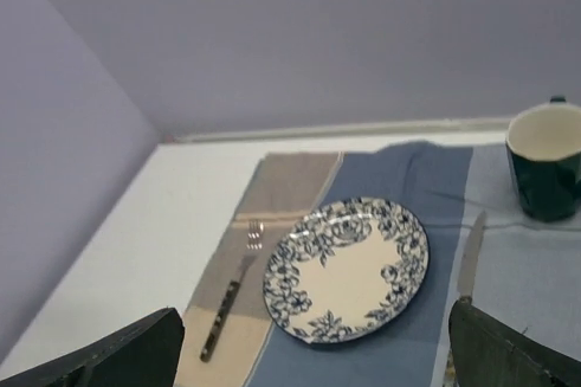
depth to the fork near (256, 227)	696 millimetres
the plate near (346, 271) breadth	212 millimetres
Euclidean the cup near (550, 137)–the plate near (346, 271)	272 millimetres
